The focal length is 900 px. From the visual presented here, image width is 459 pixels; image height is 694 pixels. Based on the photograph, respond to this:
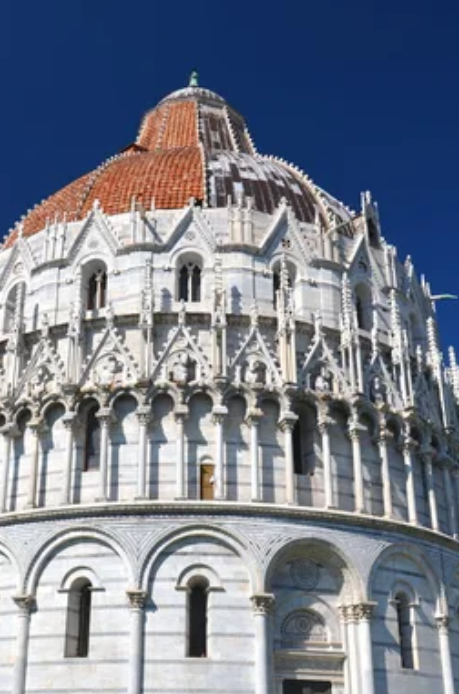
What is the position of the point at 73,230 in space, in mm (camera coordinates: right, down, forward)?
(-6208, -4648, 35796)

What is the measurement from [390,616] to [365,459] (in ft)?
17.4

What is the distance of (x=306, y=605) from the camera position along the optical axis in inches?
1112

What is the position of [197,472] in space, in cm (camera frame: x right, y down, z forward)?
(-103, 407, 2910)

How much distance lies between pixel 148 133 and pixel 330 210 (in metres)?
14.7

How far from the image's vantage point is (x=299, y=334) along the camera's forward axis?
107ft

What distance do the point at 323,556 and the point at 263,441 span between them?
4.16 meters

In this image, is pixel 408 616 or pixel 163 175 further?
pixel 163 175

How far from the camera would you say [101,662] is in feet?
86.8

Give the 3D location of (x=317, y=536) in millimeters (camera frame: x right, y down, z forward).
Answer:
(2788, 5989, 28538)

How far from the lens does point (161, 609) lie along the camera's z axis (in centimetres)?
2688

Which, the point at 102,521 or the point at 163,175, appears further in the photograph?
the point at 163,175

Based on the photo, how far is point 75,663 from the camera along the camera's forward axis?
26696 millimetres

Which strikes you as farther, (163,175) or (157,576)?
(163,175)

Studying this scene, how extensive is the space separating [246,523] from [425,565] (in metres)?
6.95

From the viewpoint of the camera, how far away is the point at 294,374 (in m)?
30.6

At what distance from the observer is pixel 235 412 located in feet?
98.6

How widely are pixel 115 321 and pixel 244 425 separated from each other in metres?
6.23

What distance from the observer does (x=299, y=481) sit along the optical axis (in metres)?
30.0

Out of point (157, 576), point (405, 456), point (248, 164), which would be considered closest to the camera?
point (157, 576)

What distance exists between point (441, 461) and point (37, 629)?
628 inches

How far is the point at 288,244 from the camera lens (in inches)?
1373

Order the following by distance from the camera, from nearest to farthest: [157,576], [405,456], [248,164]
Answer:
[157,576]
[405,456]
[248,164]
